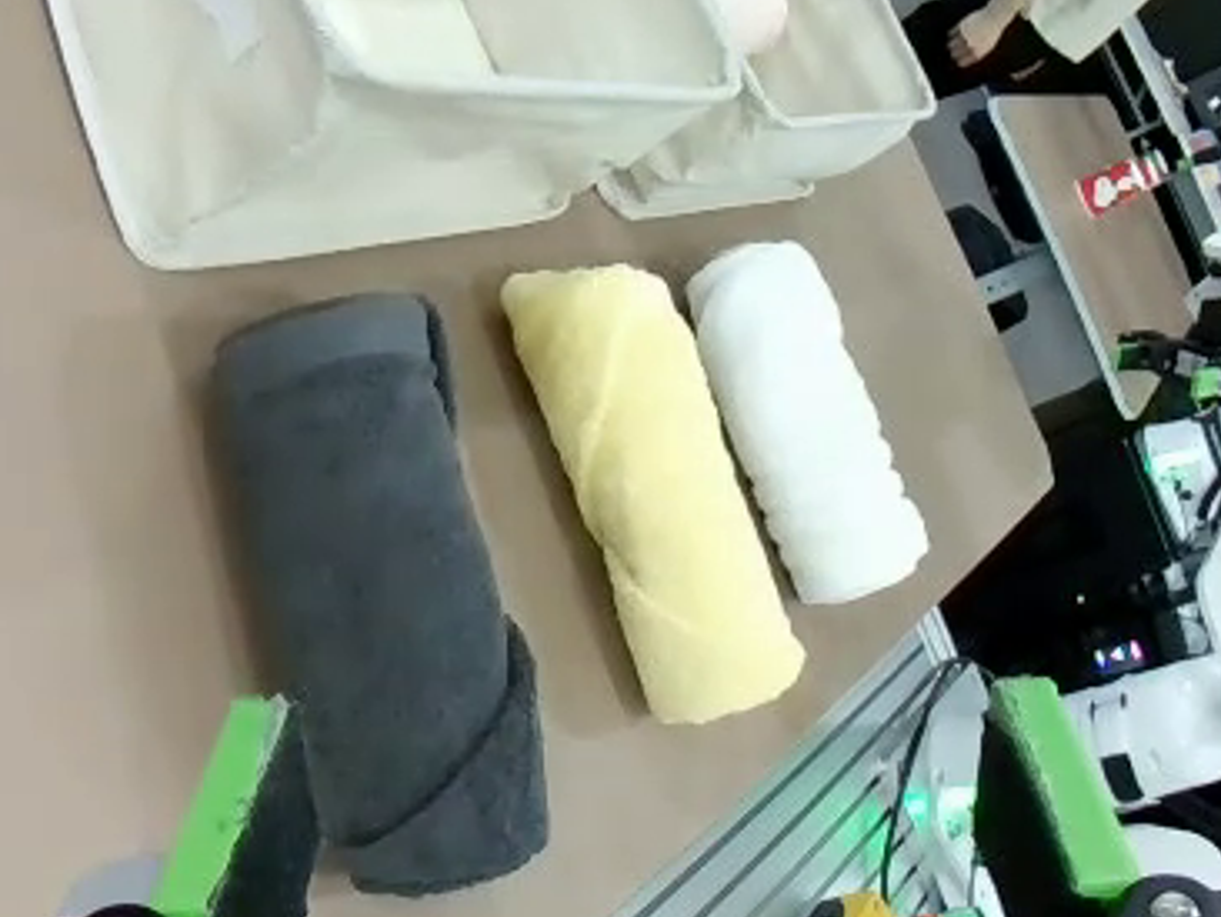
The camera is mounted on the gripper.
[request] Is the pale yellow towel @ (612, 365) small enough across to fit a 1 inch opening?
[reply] no
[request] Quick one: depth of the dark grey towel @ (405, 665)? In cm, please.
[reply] 38.3 centimetres
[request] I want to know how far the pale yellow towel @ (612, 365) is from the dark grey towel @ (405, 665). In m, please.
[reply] 0.201 metres
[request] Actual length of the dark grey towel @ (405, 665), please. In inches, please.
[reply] 7.9 inches
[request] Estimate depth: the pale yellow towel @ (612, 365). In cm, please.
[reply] 54.5 centimetres
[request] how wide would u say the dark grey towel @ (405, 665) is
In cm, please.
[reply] 8.3 centimetres
